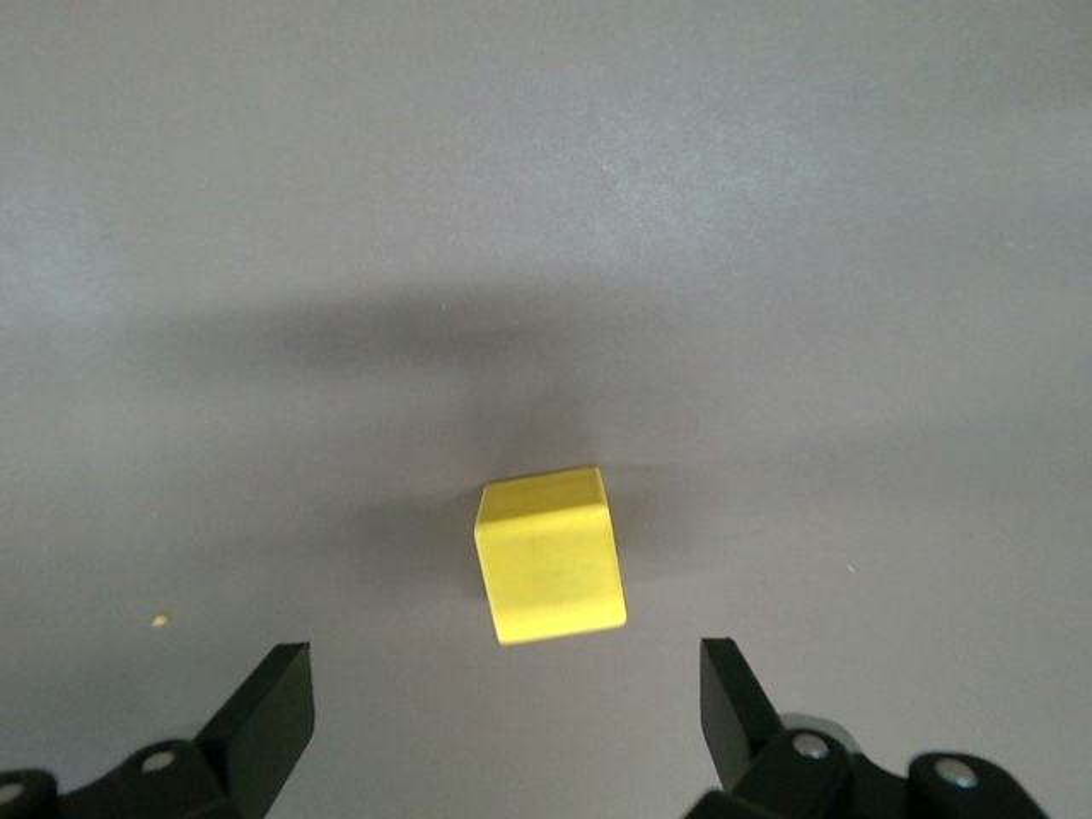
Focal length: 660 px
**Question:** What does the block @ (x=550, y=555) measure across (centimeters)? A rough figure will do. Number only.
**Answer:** 5

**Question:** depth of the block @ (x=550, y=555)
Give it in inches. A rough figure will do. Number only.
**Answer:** 10

